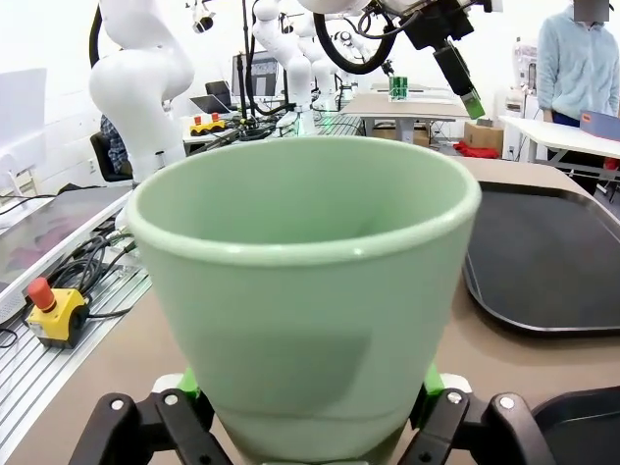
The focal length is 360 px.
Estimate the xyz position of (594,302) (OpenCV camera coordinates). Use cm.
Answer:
(26.4, 6.4, 25.0)

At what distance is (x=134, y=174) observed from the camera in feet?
2.01

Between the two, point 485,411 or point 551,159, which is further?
point 551,159

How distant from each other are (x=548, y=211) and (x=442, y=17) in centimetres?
30.7

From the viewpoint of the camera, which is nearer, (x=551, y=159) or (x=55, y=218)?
(x=55, y=218)

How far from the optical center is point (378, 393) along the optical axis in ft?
0.24

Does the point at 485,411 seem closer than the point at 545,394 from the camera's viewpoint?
Yes

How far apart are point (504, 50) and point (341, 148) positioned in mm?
5361

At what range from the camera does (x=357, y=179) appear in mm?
118

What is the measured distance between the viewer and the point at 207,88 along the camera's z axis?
3.71 m

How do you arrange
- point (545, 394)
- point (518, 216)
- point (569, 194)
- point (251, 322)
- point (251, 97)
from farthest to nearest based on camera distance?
point (251, 97) > point (569, 194) > point (518, 216) > point (545, 394) > point (251, 322)

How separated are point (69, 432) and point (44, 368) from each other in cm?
31.8

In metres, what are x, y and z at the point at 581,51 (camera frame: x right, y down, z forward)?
(1.300, -0.882, 1.179)

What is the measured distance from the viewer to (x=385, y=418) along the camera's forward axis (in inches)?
3.27

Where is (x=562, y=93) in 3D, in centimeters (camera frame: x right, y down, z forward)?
(123.6, -68.9, 133.3)

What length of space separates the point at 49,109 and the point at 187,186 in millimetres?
2988

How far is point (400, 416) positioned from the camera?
8.8cm

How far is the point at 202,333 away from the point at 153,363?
0.716ft

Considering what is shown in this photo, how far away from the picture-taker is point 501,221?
411 mm

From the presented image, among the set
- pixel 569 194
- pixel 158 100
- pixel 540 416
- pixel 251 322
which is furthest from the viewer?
pixel 158 100

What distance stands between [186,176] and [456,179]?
0.07 metres

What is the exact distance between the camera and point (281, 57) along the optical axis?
4.996ft

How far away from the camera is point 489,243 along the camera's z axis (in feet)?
1.19
